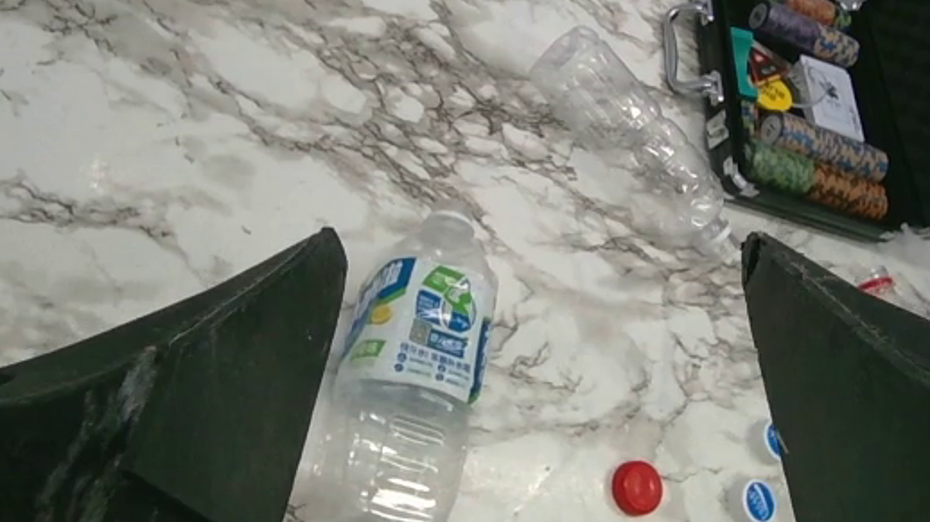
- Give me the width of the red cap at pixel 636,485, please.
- ~1.2 in
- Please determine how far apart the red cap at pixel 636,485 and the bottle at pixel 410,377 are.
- ~6.9 in
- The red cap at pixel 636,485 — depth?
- ~17.3 in
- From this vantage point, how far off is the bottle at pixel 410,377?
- ~13.9 in
